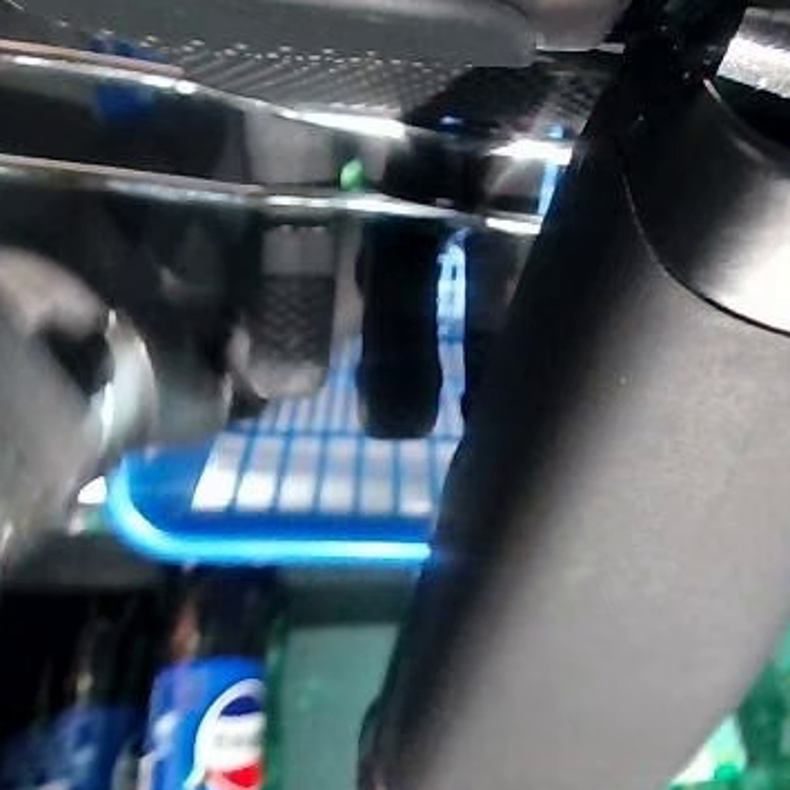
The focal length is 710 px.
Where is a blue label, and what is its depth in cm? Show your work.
Location: (199, 771)
Opposite edges: (147, 742), (260, 748)
Size in pixels = sqrt((260 - 147)**2 + (748 - 742)**2) = 113 px
Real size ~ 5.6 cm
Depth = focal length * real size / size in pixels = 710 * 5.6 / 113 = 35.2 cm
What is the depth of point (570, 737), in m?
0.086
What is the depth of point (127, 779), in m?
0.425
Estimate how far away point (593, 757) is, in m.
0.087
